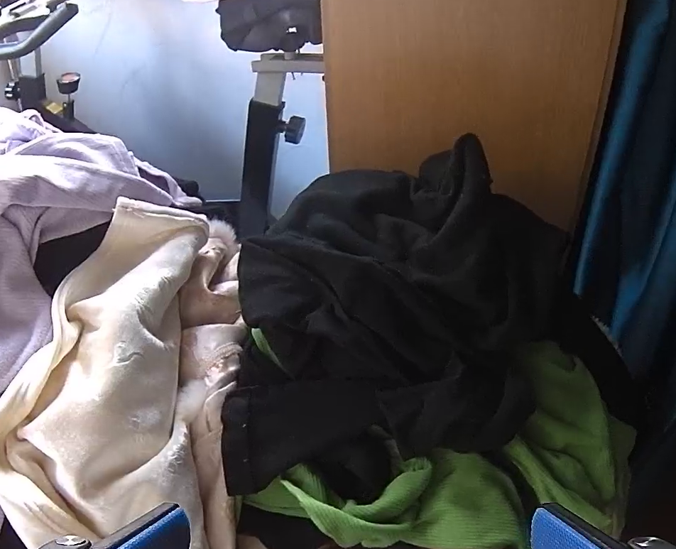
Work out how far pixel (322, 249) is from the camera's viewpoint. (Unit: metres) approximately 0.381 metres
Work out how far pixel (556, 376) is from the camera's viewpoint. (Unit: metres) approximately 0.377 metres
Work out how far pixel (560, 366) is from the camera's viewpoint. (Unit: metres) approximately 0.389 metres
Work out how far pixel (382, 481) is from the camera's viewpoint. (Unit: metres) approximately 0.360 metres
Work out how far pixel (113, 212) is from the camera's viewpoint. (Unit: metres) approximately 0.481 metres
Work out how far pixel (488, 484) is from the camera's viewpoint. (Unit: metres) approximately 0.343 metres
